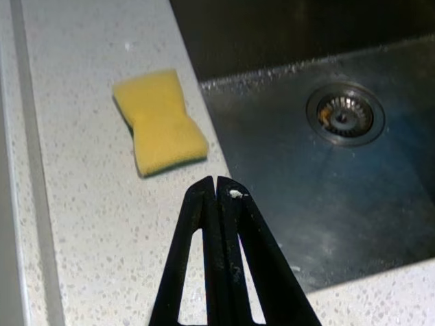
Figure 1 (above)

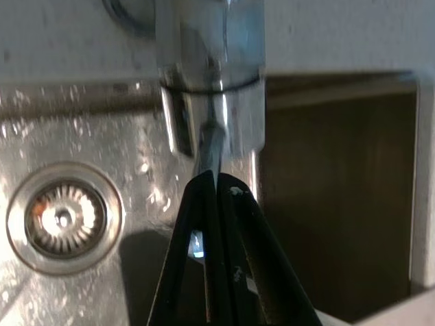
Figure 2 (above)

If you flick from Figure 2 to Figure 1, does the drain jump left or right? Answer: Right
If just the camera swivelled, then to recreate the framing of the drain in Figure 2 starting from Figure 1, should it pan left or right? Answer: Right
